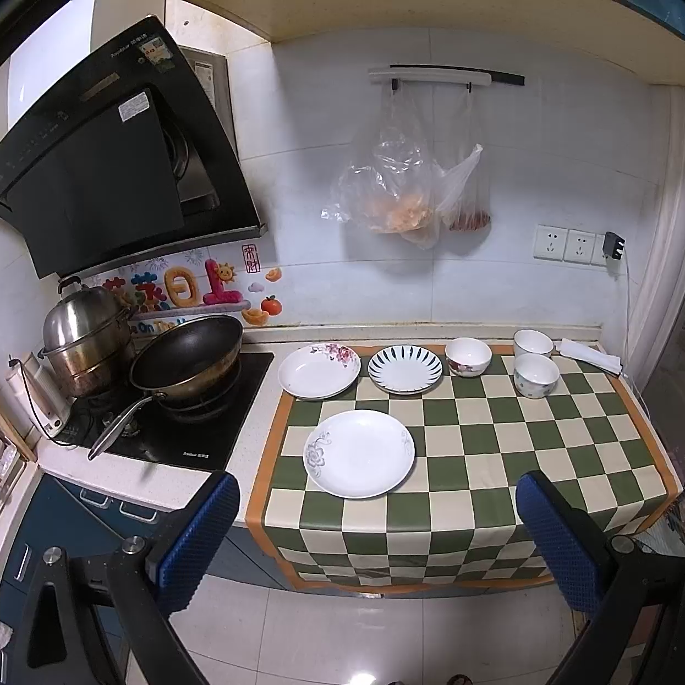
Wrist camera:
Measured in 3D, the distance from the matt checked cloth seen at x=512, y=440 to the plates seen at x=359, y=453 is 12.1 inches.
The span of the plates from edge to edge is 8.2 inches.
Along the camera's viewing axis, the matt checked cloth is 25.0 inches out.
